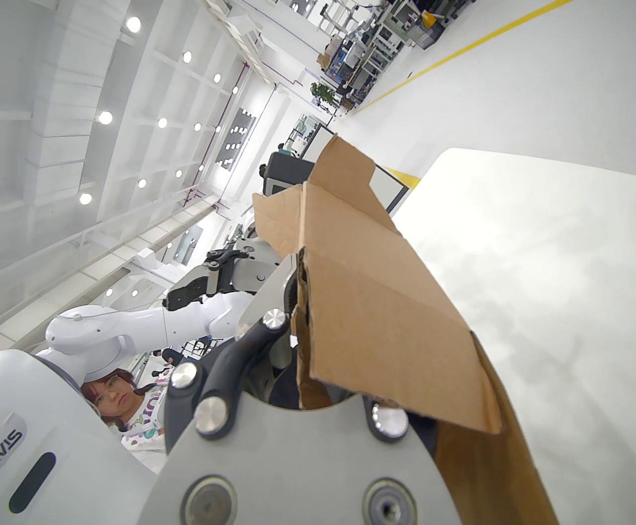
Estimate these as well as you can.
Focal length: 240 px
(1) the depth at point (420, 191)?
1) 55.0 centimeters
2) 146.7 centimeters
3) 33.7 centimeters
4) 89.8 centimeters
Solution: 1
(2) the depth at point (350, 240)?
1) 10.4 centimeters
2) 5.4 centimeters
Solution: 1
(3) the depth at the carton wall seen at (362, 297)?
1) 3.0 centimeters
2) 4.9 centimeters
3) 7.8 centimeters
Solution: 3
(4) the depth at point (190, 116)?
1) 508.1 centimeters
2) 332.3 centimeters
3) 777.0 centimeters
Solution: 1
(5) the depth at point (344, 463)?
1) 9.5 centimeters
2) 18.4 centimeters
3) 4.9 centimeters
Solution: 3
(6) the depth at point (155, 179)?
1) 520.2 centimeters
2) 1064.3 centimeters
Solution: 1
